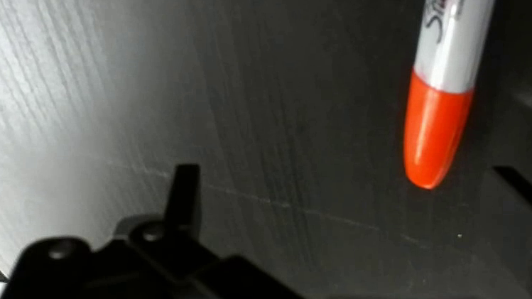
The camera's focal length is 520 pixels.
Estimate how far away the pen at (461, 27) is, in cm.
15.5
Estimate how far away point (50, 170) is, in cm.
28.2
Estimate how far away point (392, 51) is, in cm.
18.6
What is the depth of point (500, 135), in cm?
20.0
